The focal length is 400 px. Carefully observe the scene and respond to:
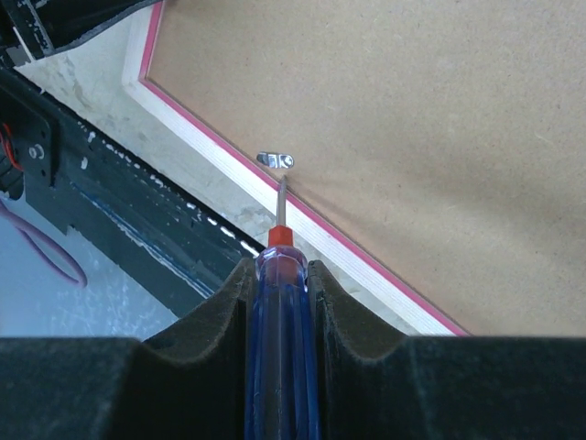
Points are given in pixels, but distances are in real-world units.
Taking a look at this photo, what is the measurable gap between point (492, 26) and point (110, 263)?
1.135 ft

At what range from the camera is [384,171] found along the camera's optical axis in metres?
0.199

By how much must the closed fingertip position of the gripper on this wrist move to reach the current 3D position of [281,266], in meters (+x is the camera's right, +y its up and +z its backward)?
(0.000, 0.002, 0.013)

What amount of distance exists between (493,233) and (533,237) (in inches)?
0.62

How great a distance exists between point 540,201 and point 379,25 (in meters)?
0.103

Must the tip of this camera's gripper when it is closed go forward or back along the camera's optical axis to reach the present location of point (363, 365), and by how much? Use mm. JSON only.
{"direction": "back", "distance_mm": 103}

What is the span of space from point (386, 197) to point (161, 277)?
21.5 cm

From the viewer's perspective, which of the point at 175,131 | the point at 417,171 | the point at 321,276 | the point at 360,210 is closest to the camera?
the point at 321,276

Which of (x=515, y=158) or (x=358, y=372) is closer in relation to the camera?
(x=358, y=372)

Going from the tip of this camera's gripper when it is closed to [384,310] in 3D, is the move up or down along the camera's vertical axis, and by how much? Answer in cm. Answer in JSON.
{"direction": "down", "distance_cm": 3.4}

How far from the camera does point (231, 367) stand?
79mm

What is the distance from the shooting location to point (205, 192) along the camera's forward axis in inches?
11.08

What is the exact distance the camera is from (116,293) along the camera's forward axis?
0.382 meters

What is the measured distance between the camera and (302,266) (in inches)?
5.54

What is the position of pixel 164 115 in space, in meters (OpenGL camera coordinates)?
(-0.081, 0.066, -0.251)

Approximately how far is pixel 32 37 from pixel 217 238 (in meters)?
0.161

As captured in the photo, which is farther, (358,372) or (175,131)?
(175,131)

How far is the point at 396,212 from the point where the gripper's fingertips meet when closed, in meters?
0.081

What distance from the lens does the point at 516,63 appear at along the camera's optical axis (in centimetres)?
15.5

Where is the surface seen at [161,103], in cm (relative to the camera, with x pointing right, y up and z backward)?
(-8.3, 7.3, -24.9)

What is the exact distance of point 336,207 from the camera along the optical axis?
8.67 inches

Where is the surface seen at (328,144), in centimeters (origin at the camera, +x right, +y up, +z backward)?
(1.8, 3.9, -20.9)

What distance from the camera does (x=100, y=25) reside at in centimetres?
19.7

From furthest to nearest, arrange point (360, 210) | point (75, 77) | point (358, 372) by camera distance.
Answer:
point (75, 77)
point (360, 210)
point (358, 372)

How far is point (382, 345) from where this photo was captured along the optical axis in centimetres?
7.3

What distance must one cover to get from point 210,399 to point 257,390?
1.66 inches

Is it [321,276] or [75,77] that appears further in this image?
[75,77]
